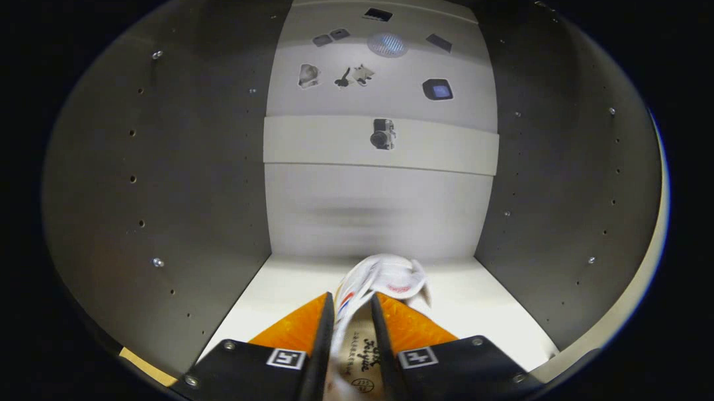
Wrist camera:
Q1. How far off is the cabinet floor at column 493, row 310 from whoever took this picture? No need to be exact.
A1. approximately 7 inches

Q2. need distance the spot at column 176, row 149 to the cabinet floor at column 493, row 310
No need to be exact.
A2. approximately 14 inches

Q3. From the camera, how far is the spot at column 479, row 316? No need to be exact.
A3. approximately 7 inches

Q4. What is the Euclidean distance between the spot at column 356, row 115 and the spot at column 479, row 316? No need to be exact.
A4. approximately 12 inches

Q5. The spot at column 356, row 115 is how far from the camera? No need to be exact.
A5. approximately 10 inches

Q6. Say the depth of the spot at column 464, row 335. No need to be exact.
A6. approximately 6 inches

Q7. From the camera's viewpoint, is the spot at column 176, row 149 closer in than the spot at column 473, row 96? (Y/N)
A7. Y

